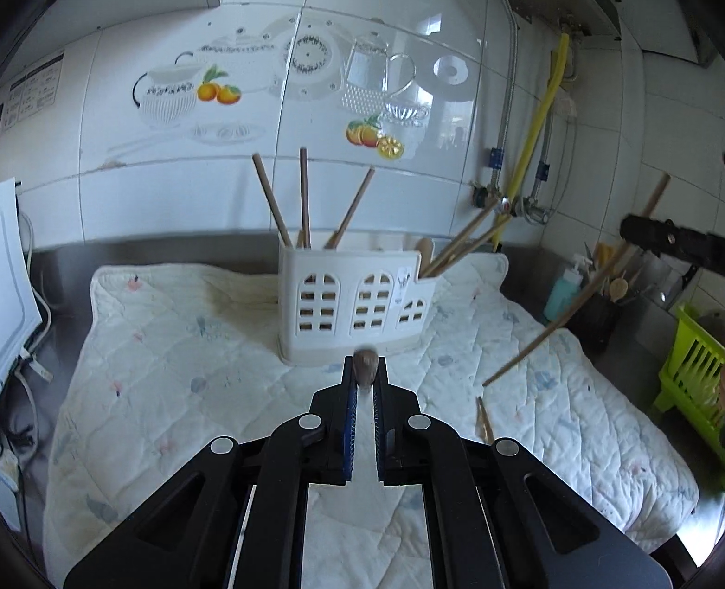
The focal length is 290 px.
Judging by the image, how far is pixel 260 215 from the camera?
394 mm

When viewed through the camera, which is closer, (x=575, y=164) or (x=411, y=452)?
(x=411, y=452)

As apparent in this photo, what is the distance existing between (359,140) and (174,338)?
386 mm

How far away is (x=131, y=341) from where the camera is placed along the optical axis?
0.287m

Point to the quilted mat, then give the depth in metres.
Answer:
(178, 355), 0.292 metres

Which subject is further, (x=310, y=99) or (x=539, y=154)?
(x=539, y=154)

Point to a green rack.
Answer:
(693, 364)

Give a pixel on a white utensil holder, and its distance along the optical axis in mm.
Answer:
(352, 302), 310 mm

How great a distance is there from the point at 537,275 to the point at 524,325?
0.245 m

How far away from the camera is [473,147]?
456 mm

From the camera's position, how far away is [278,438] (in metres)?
0.070

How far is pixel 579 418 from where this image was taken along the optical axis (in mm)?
276

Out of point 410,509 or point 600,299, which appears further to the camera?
point 600,299

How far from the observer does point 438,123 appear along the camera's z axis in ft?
1.355

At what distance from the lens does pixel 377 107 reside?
0.370 m

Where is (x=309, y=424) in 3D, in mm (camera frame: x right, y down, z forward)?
(-16, 38, 76)

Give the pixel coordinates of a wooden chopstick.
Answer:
[365, 364]

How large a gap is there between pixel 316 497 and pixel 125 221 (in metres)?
0.436

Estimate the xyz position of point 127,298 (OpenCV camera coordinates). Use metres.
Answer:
(-0.351, 0.007, 0.321)

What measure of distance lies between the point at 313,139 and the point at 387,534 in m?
0.464

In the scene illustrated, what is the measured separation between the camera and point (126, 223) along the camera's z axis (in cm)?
31.1
